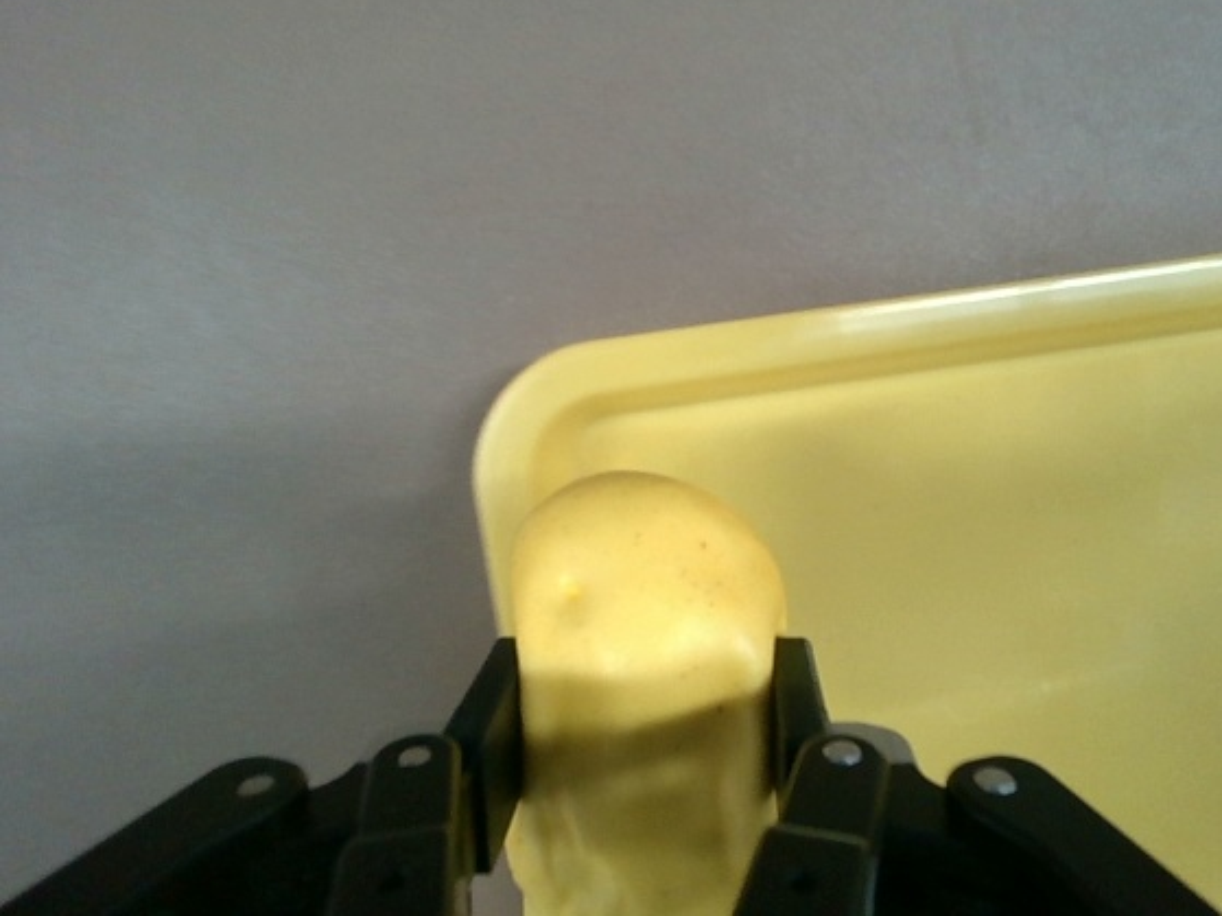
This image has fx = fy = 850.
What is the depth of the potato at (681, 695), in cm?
14.0
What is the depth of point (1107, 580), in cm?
26.9
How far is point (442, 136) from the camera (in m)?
0.248
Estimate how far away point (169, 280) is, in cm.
24.8
